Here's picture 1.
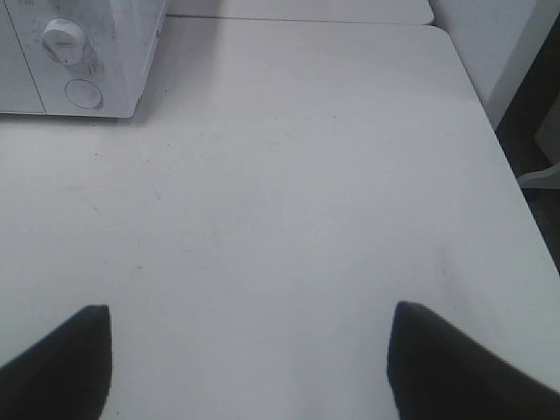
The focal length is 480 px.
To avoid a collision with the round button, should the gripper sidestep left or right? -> Right.
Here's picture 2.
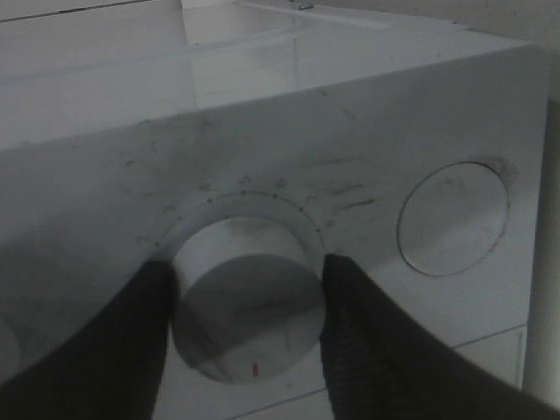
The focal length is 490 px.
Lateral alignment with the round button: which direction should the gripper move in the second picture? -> Right.
